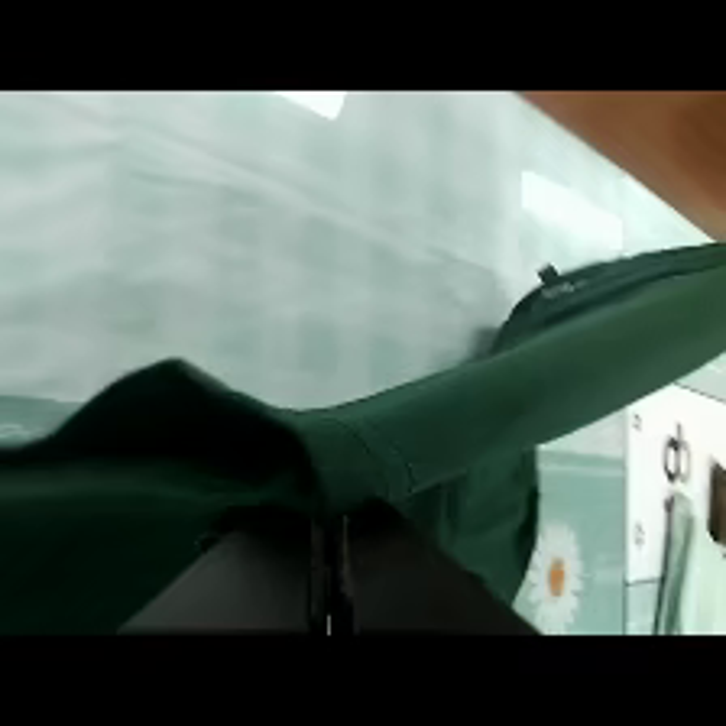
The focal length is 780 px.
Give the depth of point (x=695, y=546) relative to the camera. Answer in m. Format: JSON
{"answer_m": 1.061}
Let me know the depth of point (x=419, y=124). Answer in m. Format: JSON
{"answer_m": 0.676}
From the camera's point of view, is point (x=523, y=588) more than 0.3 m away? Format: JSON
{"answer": true}
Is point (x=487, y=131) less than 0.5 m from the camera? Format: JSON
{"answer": false}
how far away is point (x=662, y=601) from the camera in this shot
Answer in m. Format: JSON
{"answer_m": 0.992}
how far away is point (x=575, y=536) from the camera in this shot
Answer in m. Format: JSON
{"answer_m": 0.826}
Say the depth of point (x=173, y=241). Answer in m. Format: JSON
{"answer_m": 0.476}
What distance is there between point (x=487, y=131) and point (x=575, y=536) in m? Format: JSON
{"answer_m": 0.428}
